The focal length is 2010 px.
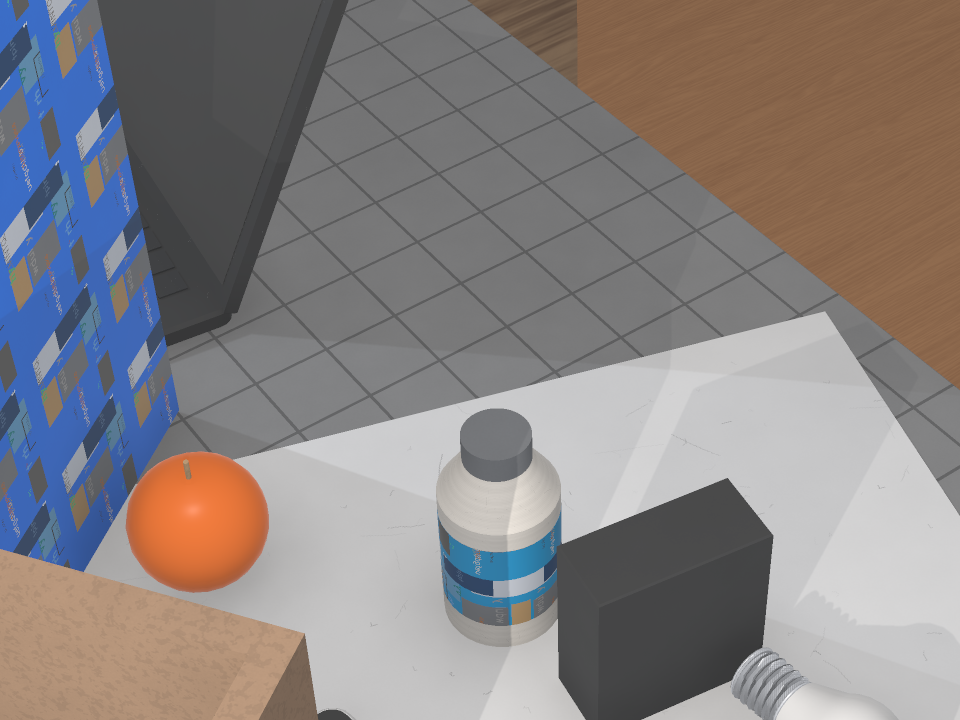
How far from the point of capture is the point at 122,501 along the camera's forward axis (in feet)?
3.136

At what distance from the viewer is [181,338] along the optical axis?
3.397 ft

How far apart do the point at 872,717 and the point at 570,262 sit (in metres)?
0.352

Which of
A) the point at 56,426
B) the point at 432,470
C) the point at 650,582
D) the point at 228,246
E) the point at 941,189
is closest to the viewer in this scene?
the point at 650,582

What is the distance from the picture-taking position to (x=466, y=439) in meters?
0.832

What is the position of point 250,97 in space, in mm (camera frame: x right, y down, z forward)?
(-115, -132, 1013)

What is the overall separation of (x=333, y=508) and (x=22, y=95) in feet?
0.862

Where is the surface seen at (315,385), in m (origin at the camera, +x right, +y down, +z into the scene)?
(-0.083, 0.013, 1.013)

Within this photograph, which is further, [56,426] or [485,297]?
[485,297]

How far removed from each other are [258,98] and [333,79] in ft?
0.645

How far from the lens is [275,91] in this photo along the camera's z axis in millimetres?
992

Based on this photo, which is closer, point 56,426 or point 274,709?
point 274,709

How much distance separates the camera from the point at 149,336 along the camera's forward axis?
3.116ft

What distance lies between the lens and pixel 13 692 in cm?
68.3

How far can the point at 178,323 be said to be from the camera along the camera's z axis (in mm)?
1032

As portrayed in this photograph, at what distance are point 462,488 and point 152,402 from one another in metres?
0.200

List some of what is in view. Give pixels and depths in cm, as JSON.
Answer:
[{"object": "bottle", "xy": [499, 532], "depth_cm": 83.7}]

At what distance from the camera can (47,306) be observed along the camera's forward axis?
0.843 m
